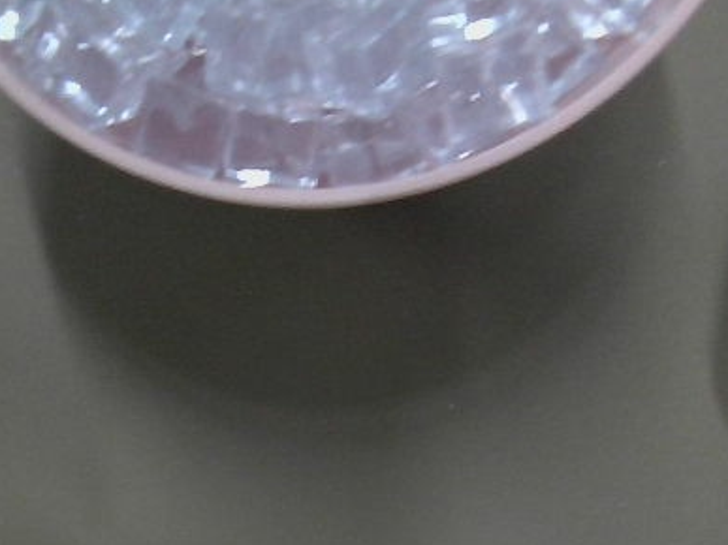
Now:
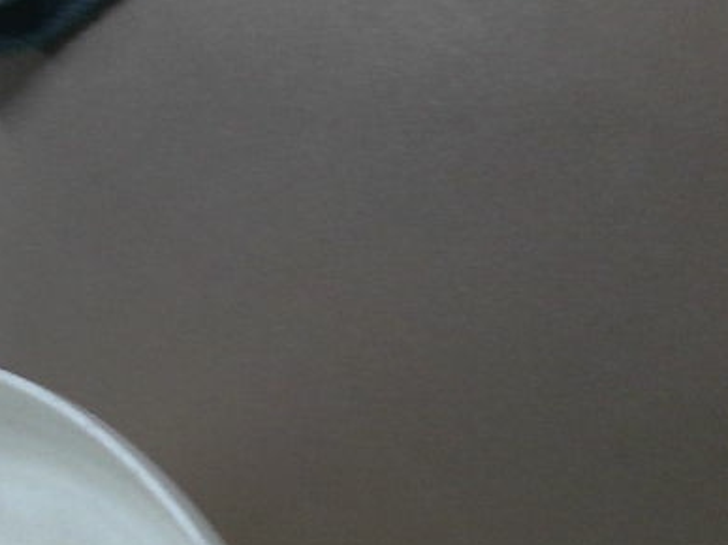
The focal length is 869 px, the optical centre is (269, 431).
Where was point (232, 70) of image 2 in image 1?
out of view
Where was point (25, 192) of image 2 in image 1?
out of view
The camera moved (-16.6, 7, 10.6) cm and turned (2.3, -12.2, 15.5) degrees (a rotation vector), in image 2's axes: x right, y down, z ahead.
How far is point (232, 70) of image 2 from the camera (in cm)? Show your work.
In image 1: out of view, so can't triangulate
Estimated depth ≈ 24.7 cm
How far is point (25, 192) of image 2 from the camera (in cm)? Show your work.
In image 1: out of view, so can't triangulate
Estimated depth ≈ 26.8 cm
